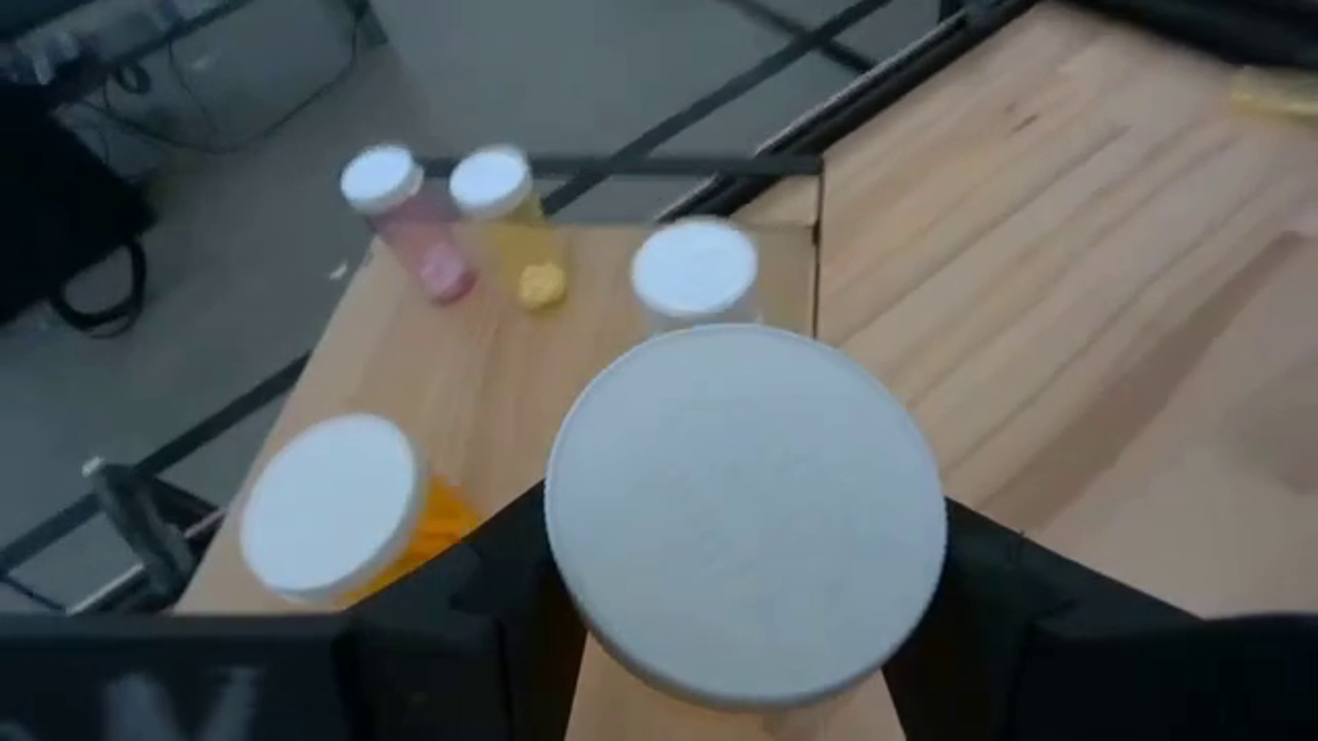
Nudging the orange vial seen at (328,507) so it sits nearer the image's vertical centre line means moving it which way, left or right? -> right
Asked to hand over the left-hand one of the two as seen in the picture, which would you give, the white-capped bottle seen at (692,268) or the pink vial seen at (396,206)? -> the pink vial
Would a block dropped immediately to the image-right of the white cap seen at (744,513) crowd the space between the white cap seen at (744,513) and the orange vial seen at (328,507)? -> no
The arm must reach the white cap seen at (744,513), starting from the yellow vial seen at (501,206); which direction across the image is that, left or right? -> right
If a vertical crop line were drawn between the white-capped bottle seen at (692,268) and the pink vial seen at (396,206), which side, right or left, should you keep to retain the white-capped bottle seen at (692,268)? -> right
Suppose a depth sensor read the white cap seen at (744,513) as exactly as far away as the orange vial seen at (328,507), and the reading for the orange vial seen at (328,507) was accurate. Was the reading for the white cap seen at (744,513) too high or too low? -> too high
